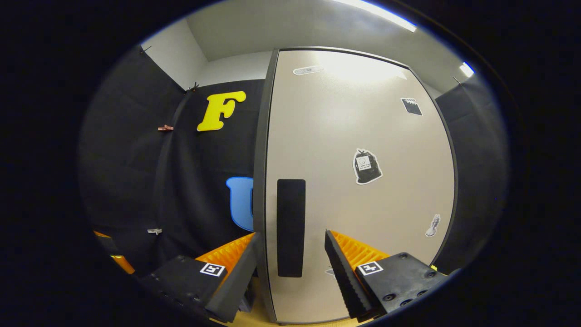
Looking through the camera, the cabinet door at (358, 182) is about 173 millimetres away.
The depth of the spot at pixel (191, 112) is 703 millimetres.
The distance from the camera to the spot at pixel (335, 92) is 199 millimetres.
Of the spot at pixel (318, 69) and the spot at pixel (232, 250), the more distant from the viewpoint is the spot at pixel (318, 69).
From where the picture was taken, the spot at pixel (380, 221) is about 161 millimetres away.
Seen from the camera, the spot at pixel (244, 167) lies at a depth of 651 millimetres.
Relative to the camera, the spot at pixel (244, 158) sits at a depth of 658 millimetres.
